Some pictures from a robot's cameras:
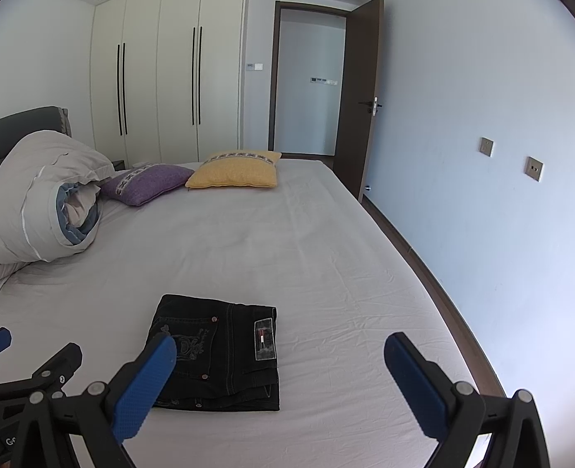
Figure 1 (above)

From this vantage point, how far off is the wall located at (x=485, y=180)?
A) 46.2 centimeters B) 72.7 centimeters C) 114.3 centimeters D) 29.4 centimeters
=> C) 114.3 centimeters
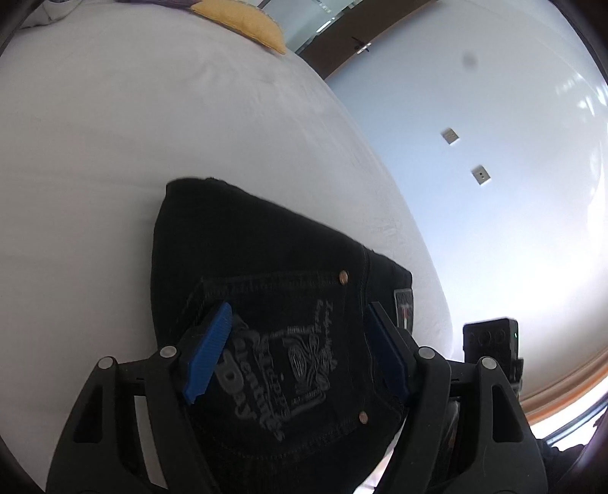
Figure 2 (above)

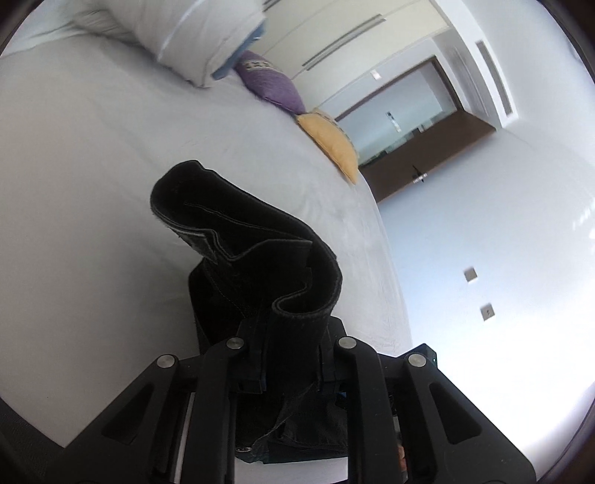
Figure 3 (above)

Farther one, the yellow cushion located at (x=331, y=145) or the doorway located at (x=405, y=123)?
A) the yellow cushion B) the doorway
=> B) the doorway
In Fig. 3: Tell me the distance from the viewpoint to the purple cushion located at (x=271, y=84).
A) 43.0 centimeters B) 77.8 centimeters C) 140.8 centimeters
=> B) 77.8 centimeters
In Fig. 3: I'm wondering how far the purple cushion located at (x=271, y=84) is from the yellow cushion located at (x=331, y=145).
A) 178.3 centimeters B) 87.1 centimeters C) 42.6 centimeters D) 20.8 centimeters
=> C) 42.6 centimeters
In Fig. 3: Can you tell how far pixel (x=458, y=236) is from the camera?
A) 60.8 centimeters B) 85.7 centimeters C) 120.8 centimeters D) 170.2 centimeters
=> D) 170.2 centimeters
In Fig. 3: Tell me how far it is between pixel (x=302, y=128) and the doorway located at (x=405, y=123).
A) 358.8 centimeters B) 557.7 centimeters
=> A) 358.8 centimeters
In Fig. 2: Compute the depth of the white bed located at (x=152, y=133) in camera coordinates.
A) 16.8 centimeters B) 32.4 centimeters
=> A) 16.8 centimeters
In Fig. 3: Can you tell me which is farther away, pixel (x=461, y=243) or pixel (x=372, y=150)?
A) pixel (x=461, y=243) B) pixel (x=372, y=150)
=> B) pixel (x=372, y=150)
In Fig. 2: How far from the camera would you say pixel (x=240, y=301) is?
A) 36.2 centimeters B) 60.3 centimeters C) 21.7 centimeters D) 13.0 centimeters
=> D) 13.0 centimeters
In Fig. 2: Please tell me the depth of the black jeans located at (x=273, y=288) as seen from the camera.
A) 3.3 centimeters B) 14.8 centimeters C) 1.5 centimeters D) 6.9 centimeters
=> B) 14.8 centimeters
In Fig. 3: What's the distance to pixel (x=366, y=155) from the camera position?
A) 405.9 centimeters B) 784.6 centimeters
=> A) 405.9 centimeters
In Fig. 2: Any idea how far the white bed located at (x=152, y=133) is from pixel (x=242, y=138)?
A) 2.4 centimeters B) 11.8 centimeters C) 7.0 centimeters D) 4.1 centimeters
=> B) 11.8 centimeters
